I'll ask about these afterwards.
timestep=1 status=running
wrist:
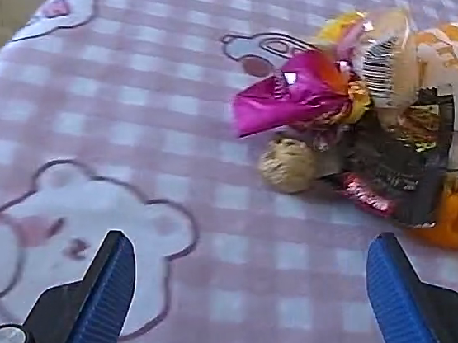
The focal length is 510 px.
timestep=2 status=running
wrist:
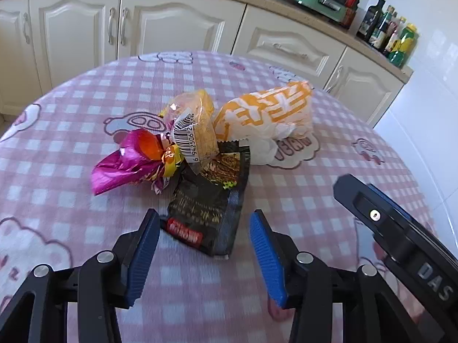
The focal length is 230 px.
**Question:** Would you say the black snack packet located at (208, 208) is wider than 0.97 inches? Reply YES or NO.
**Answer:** YES

